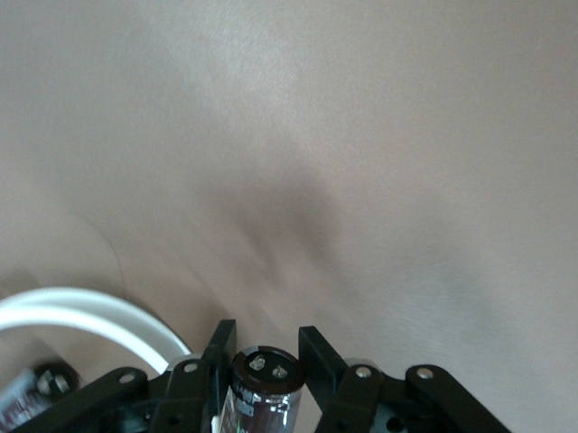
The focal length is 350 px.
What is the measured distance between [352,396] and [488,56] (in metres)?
0.167

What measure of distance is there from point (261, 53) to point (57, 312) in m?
0.164

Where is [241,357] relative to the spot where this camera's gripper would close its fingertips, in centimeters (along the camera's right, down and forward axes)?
(-0.9, -0.9, -3.0)

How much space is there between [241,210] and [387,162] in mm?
80

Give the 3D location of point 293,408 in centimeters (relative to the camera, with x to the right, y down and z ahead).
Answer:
(0.0, 6.9, 12.8)

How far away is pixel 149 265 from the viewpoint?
0.634 ft

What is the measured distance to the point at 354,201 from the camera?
0.184 m

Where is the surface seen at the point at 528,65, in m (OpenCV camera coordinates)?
(0.116, -0.076, 0.169)

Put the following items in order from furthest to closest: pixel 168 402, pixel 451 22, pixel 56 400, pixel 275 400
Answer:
pixel 56 400 > pixel 451 22 > pixel 275 400 > pixel 168 402

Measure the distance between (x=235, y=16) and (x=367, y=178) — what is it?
0.336 ft

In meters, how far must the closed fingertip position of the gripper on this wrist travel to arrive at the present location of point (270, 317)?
0.034

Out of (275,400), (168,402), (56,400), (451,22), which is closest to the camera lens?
(168,402)

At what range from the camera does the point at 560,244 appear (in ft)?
0.610

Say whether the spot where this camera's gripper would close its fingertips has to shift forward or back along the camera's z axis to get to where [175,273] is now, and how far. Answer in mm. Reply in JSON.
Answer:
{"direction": "forward", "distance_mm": 30}

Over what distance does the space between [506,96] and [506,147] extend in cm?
2.5

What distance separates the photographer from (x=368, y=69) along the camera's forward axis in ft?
0.562

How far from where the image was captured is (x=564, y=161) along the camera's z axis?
17.8 cm

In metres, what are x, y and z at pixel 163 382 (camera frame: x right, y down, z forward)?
(-0.043, 0.054, 0.116)

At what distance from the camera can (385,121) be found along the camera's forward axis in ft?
0.577

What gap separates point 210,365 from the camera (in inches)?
4.85

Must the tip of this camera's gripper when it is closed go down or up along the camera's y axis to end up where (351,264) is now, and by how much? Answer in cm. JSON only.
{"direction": "up", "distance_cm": 3.8}

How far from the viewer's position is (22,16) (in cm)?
17.1

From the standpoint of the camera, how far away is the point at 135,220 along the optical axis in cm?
18.9

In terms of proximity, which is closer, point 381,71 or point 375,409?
point 375,409

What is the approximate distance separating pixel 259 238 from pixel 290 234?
0.017 meters

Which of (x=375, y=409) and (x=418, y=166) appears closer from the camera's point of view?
(x=375, y=409)

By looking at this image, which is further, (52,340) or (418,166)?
(52,340)
